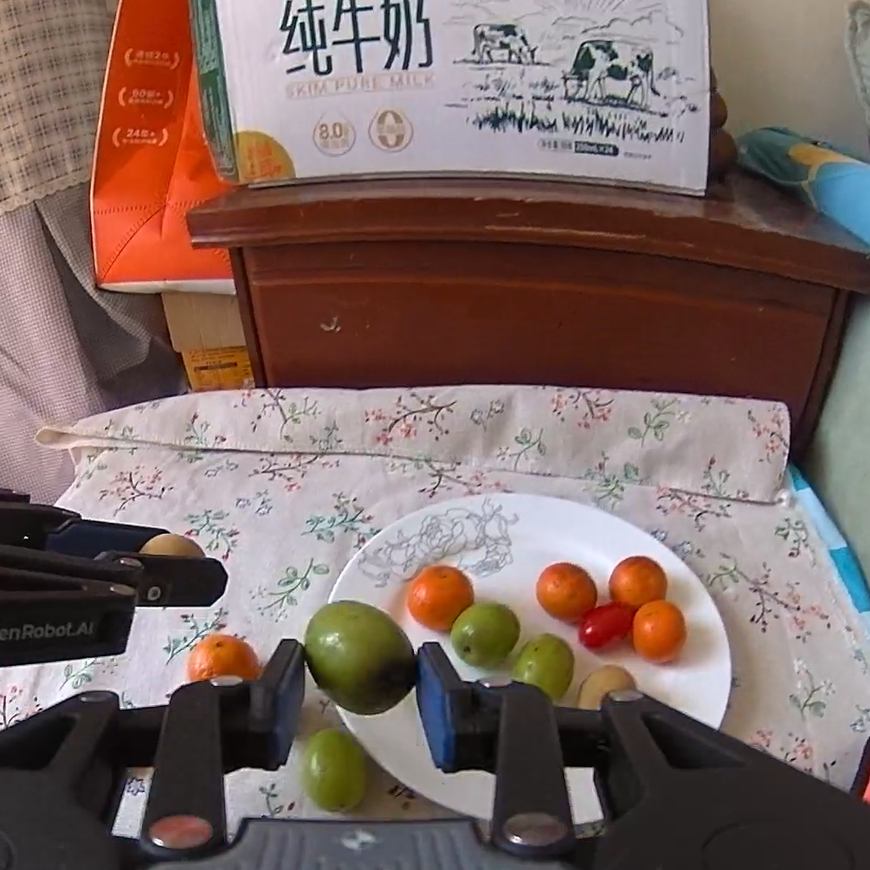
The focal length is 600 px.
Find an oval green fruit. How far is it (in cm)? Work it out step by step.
Position in the image: (362, 661)
Edge pixels: (317, 611), (400, 701)
Span in pixels = sqrt((400 - 317)**2 + (701 - 611)**2) = 122 px
Real span ~ 2.9 cm
Depth = focal length * real span / span in pixels = 600 * 2.9 / 122 = 14.3 cm
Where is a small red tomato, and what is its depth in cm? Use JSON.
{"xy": [604, 625], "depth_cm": 26.9}
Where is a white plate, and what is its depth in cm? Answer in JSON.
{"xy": [501, 541], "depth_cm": 33.8}
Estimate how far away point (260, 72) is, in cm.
34.4
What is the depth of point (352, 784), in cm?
22.0
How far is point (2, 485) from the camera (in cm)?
61.7
